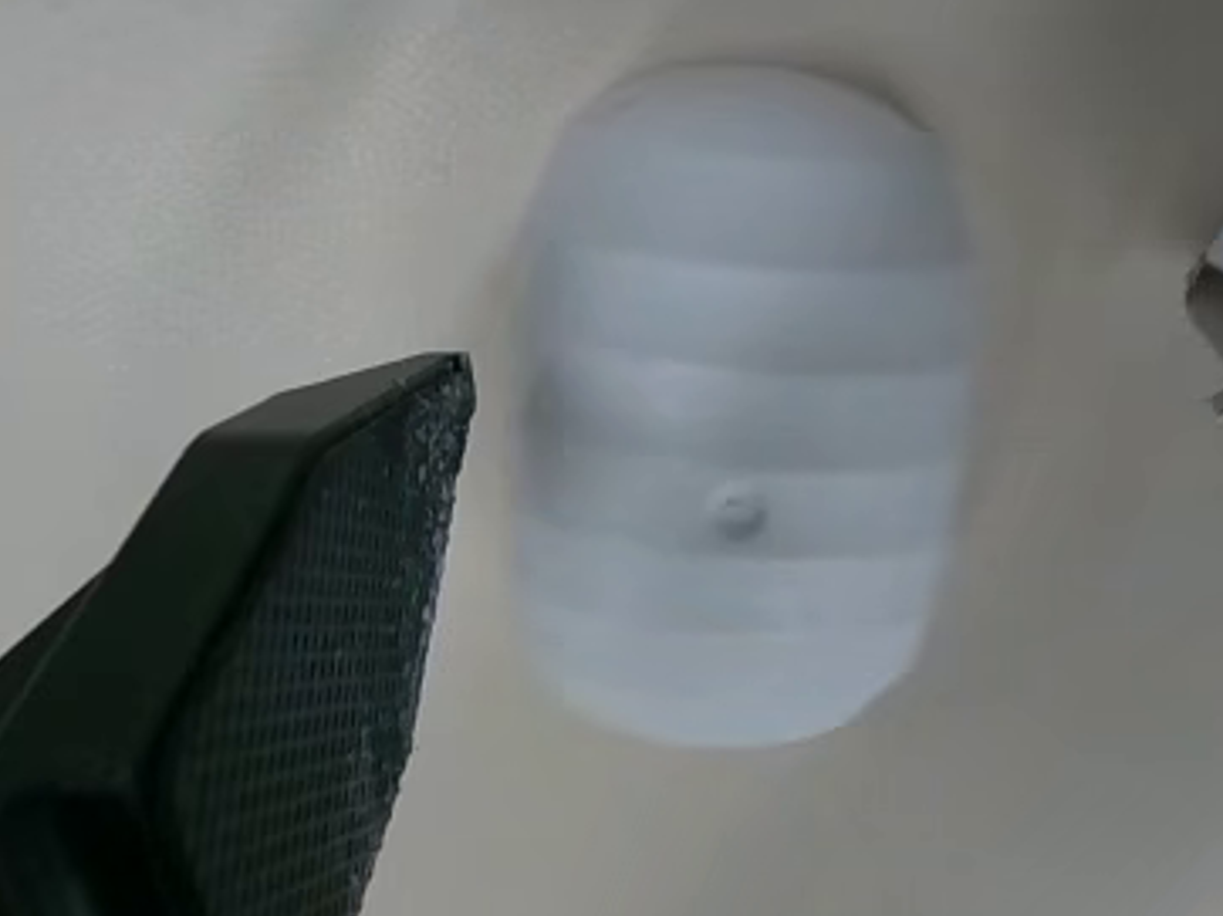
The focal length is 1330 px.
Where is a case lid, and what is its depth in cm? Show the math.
Pixel: (741, 447)
Edge pixels: (746, 62), (746, 745)
Span in the image = 745 - 62 = 683 px
Actual span ~ 6.5 cm
Distance from the camera = focal length * actual span / span in the image = 1330 * 6.5 / 683 = 12.7 cm
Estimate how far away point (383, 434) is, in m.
0.083
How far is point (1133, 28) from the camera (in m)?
0.128
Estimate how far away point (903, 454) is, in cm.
12.6
